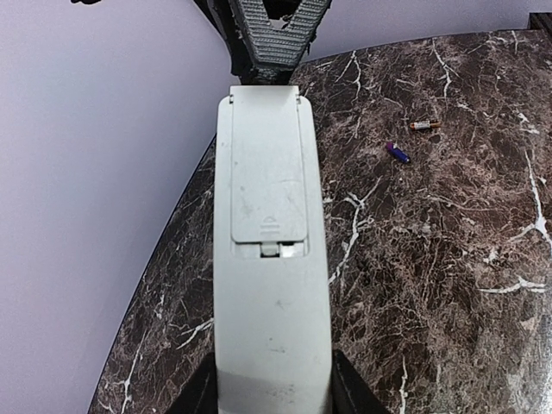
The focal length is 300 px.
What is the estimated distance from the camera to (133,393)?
0.062 m

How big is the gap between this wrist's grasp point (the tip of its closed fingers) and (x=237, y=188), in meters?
0.062

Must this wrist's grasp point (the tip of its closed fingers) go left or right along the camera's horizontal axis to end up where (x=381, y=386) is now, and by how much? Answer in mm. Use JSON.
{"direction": "right", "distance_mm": 102}

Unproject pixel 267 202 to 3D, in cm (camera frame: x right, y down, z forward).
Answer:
(0.0, -0.2, 9.3)

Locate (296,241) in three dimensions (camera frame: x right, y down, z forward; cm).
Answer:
(0.8, 1.0, 9.1)

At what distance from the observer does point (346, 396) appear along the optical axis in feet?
0.215

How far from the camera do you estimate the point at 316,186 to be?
9.6cm

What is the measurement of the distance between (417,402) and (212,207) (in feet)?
1.556

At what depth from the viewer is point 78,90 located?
431mm

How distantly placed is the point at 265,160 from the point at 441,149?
0.327 meters

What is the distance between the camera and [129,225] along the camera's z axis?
1.733ft

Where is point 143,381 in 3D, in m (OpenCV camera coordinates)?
(-0.036, 0.050, 0.069)

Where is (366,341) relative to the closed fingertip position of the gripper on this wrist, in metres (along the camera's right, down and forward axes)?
(0.094, 0.078, 0.170)

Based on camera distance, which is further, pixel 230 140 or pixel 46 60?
pixel 46 60

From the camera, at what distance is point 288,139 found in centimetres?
10.1

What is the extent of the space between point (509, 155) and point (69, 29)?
72.2 centimetres

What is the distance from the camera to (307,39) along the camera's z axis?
0.100 m

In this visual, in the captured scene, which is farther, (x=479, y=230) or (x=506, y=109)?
(x=506, y=109)

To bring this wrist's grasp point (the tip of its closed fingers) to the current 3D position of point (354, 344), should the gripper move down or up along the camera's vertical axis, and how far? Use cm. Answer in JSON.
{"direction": "down", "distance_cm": 8.3}

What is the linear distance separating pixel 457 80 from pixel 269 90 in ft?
1.390

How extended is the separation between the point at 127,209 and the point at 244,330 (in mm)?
518

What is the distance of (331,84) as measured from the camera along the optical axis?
535 millimetres

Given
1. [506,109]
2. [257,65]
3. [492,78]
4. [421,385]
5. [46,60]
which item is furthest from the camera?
[46,60]

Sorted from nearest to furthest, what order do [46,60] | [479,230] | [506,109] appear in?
[479,230] → [506,109] → [46,60]

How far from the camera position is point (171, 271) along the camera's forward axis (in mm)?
478

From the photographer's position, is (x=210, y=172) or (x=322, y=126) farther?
(x=210, y=172)

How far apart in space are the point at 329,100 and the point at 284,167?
46.1cm
